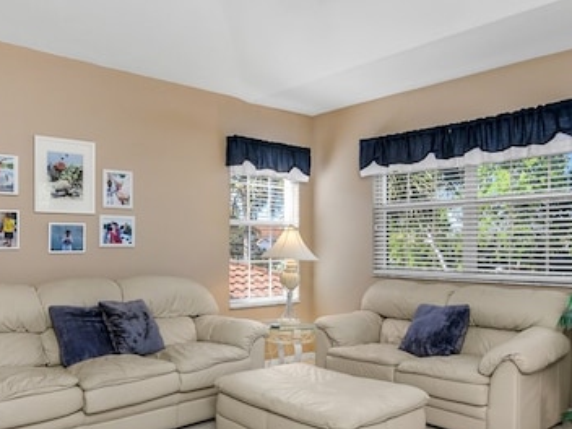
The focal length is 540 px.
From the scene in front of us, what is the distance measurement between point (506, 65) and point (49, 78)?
11.7 feet

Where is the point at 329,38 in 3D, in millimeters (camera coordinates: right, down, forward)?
(308, -1283, 4010)

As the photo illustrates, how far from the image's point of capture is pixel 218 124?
513 cm

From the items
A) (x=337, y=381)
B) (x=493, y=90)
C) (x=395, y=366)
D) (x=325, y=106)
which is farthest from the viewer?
(x=325, y=106)

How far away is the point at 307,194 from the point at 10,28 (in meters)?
3.24

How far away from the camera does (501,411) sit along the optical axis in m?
3.25

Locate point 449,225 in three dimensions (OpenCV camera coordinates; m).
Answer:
(1.42, 0.10, 4.76)

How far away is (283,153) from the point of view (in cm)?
548

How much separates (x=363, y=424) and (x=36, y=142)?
307 cm

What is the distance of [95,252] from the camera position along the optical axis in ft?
14.0

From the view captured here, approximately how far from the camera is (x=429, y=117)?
4912 millimetres

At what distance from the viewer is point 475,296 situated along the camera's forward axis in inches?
164

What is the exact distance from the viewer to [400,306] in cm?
456

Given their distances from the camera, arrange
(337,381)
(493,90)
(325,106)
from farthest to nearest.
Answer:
(325,106) > (493,90) > (337,381)

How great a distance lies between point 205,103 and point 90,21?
1535 millimetres

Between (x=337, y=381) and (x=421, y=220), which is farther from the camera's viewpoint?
(x=421, y=220)

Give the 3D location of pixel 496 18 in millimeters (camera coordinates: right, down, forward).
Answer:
(1334, -1240, 3549)

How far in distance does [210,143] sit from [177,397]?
2452 millimetres

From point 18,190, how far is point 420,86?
3496mm

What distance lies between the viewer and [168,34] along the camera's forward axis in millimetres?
3901

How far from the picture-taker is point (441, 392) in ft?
11.6

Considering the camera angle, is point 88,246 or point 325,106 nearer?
point 88,246
